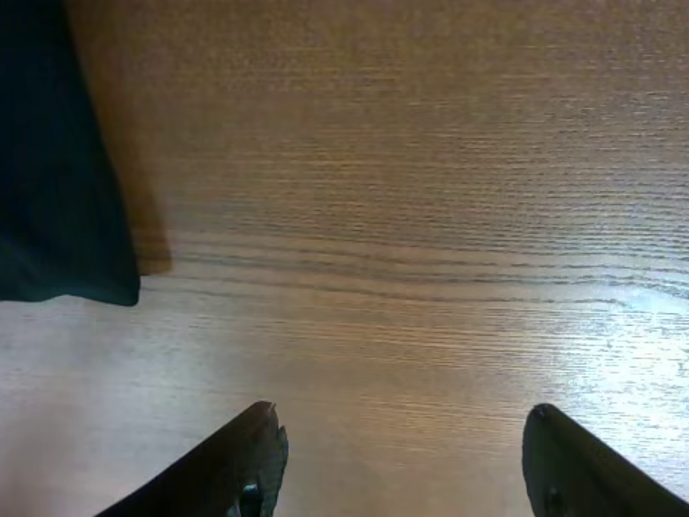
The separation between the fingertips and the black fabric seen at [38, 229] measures 9.2 inches.
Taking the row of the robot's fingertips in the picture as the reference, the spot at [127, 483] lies below it.
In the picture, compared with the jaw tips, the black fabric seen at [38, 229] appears higher.
